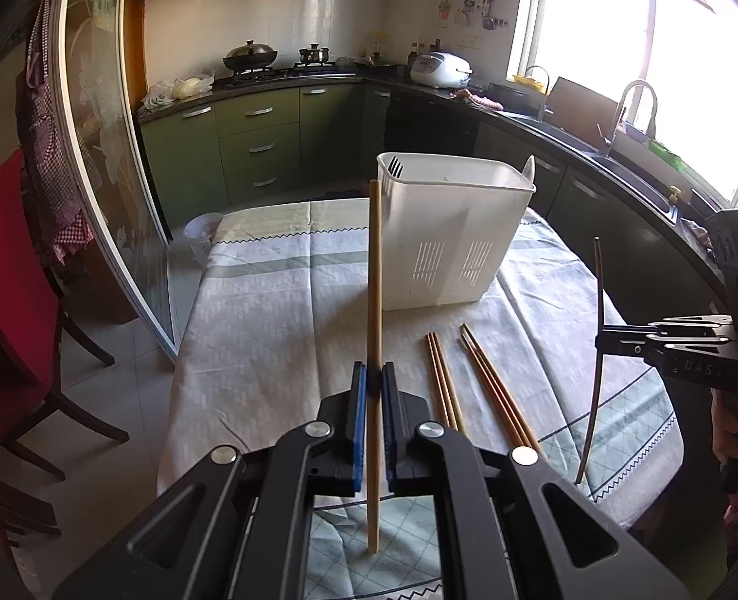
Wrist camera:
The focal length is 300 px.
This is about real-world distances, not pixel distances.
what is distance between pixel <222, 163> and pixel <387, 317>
1.521 m
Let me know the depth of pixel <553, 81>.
1.026 m
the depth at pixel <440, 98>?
1.037 m
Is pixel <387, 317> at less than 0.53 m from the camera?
Yep
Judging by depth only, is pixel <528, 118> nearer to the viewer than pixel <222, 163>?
Yep
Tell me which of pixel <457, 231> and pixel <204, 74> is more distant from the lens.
Pixel <204, 74>
